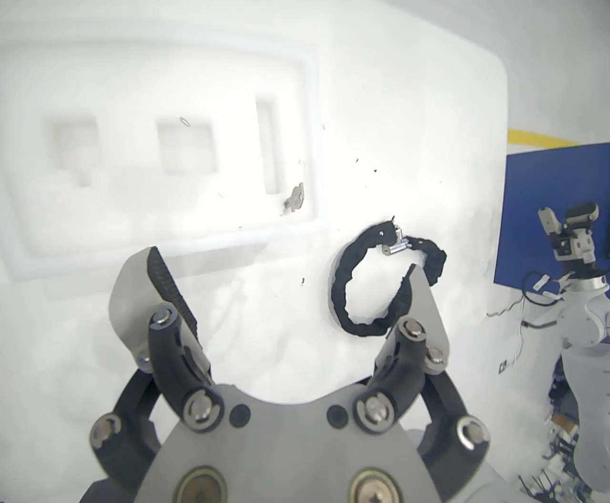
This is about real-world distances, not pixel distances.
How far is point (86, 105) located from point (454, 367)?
229.2 centimetres

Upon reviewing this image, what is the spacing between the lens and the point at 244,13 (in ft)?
0.771

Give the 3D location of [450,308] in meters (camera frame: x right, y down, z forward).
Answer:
(0.344, 0.115, 0.481)

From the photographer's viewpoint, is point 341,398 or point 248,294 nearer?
point 341,398

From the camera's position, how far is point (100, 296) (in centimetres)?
22.7

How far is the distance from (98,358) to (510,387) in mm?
3397

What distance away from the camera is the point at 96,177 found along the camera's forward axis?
20.5cm

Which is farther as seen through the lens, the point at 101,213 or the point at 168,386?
the point at 101,213

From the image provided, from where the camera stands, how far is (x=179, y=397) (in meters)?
0.064

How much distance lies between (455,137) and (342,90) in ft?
0.828

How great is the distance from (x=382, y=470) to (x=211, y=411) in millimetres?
43

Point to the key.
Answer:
[296, 197]

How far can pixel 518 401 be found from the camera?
7.715ft

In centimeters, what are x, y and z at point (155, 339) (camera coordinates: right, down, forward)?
(-4.7, 2.9, 7.7)

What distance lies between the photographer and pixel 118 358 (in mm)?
243

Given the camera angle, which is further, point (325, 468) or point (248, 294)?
point (248, 294)

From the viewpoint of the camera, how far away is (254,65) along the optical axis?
24.8 centimetres

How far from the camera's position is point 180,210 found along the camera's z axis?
245 mm
